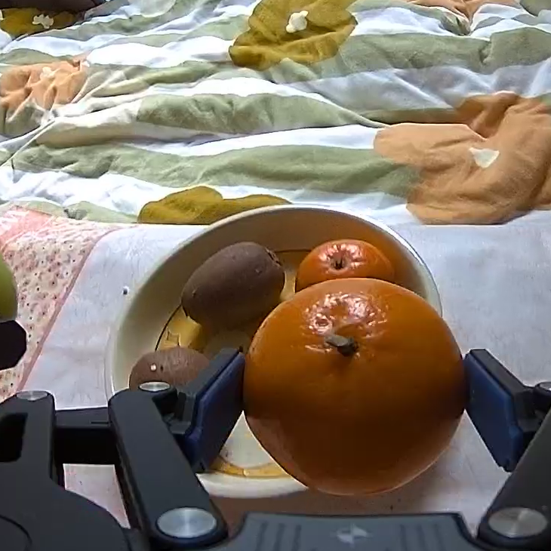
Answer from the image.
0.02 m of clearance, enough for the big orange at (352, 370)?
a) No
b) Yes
a
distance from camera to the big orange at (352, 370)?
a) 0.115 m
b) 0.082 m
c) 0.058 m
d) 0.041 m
a
